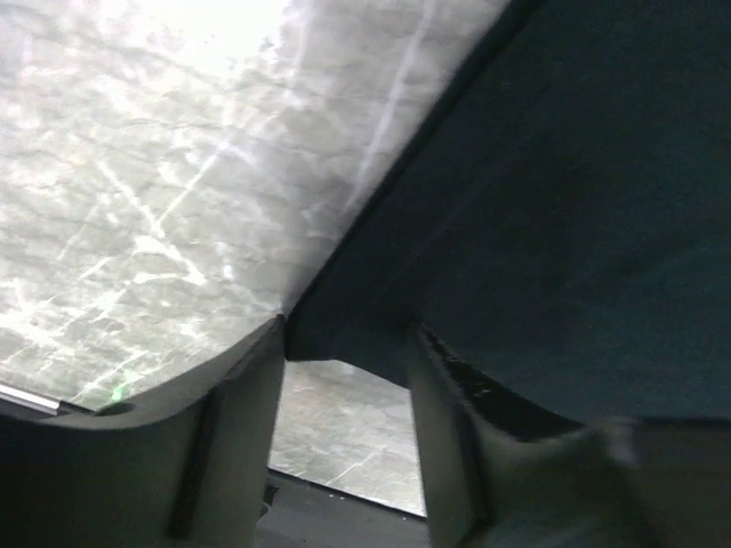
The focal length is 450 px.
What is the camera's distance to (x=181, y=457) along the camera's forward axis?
0.067 meters

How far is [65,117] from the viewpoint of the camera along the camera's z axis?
112 millimetres

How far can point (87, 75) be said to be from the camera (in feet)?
0.343

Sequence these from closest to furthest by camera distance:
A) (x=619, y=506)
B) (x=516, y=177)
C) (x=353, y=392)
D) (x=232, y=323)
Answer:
1. (x=619, y=506)
2. (x=516, y=177)
3. (x=232, y=323)
4. (x=353, y=392)

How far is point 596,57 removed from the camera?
0.090 metres

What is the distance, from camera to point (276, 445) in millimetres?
218

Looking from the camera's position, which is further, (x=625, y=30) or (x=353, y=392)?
(x=353, y=392)

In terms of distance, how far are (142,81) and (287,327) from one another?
0.086 meters

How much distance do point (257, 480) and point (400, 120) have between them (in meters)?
0.096

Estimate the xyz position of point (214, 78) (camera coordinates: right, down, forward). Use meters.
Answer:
(-0.034, -0.046, 0.102)

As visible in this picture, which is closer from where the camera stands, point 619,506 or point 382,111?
point 619,506

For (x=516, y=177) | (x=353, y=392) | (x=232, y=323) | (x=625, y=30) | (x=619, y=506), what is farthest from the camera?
(x=353, y=392)

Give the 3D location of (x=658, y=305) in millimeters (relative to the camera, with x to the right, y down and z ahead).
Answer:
(88, 8, 132)

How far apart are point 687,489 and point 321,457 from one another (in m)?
0.210

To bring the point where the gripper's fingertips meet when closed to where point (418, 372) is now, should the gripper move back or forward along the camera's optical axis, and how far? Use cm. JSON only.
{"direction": "back", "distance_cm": 2.7}

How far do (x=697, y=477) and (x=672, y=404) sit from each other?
16.4 cm

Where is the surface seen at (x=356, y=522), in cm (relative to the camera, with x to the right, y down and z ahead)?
(-0.4, 14.9, 27.0)

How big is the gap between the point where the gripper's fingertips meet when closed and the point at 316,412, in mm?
62

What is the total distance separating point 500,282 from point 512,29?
0.225 feet

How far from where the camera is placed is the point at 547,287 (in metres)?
0.132

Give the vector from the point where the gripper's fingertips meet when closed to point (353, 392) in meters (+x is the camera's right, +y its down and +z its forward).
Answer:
(0.002, 0.029, 0.031)

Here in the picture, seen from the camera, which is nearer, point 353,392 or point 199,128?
point 199,128

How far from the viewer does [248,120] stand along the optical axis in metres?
0.108

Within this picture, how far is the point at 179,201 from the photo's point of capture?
126mm

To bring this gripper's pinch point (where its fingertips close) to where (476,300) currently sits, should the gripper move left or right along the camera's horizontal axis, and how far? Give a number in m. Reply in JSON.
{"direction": "right", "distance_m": 0.041}

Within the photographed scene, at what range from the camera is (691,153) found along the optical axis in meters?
0.101

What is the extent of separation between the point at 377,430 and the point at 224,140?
0.141m
